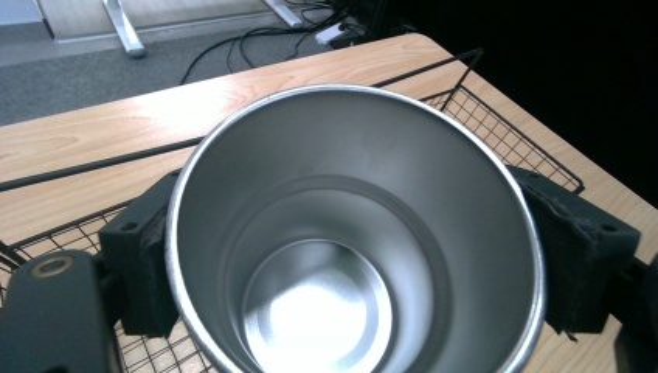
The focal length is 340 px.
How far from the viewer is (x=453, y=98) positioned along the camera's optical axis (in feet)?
1.478

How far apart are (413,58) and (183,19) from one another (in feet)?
5.110

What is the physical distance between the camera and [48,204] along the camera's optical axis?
0.871 ft

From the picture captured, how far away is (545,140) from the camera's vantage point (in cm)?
43.5

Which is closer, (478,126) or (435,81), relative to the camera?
(478,126)

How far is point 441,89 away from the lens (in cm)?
46.1

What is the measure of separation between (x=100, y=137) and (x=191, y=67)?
49.77 inches

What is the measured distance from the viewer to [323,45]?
172.5 cm

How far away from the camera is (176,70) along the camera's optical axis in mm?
1409

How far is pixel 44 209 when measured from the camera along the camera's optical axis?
0.262m

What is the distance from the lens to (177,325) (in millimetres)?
229

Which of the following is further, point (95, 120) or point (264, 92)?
point (264, 92)

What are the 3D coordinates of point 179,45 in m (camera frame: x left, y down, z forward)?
(0.683, -0.641, 1.525)

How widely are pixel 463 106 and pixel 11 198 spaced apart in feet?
1.574

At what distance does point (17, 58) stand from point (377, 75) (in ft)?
5.117

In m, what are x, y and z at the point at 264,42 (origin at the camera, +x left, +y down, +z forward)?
(0.321, -0.716, 1.671)

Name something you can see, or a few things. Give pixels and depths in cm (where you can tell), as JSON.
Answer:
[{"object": "steel cup", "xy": [353, 233]}, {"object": "black wire basket", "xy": [497, 132]}, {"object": "wooden table", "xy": [117, 132], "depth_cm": 31.9}]

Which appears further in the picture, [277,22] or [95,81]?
[277,22]
